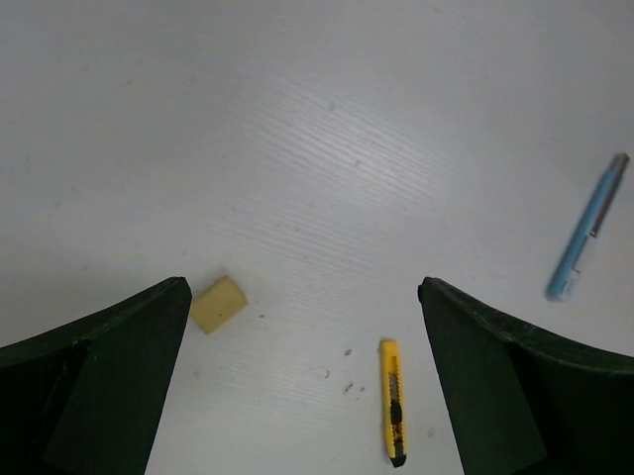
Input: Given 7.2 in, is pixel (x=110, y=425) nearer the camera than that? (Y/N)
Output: Y.
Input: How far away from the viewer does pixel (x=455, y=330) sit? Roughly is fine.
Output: 5 in.
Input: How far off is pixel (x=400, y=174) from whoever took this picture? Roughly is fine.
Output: 11 in.
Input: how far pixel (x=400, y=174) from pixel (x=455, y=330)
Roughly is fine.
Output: 7 in.
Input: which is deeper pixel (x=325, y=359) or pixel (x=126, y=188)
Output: Pixel (x=325, y=359).
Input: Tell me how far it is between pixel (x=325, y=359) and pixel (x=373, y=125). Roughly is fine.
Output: 7 in.
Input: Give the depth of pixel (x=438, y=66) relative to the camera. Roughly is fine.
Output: 11 in.
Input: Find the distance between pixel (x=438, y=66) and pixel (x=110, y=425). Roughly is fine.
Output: 11 in.
